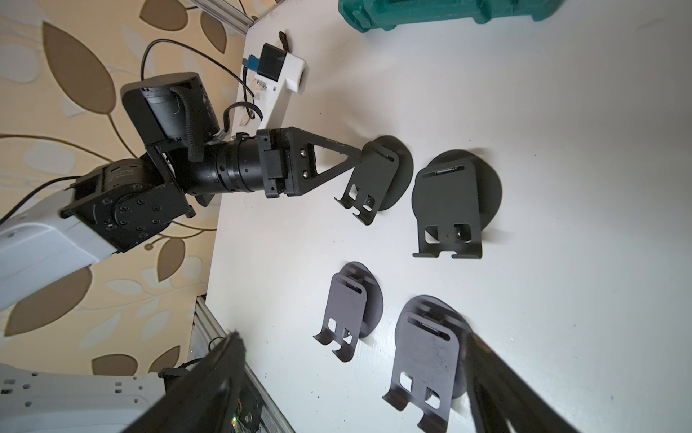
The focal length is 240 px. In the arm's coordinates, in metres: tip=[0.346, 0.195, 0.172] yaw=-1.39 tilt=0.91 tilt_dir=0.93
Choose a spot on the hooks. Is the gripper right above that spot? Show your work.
Hooks: at (375, 173)
Spot straight below the gripper: (474, 295)
Offset right in the image ≈ -0.099 m
Offset up in the image ≈ 0.125 m
Image right, in the arm's axes = (cos(yaw), sin(yaw)) = (cos(-1.39), sin(-1.39)) = (0.180, -0.984)
Image up, in the arm's axes = (-sin(yaw), cos(yaw)) = (0.984, 0.180)
Move = offset right · image right + offset up · image up = -0.099 · (0.180, -0.984) + 0.125 · (0.984, 0.180) = (0.105, 0.120) m
New position = tip + move = (0.346, 0.195) + (0.105, 0.120) = (0.451, 0.315) m
Distance to move = √(0.105² + 0.120²) = 0.159 m
Lined up (within 0.02 m)? 0.159 ≥ 0.02, so no
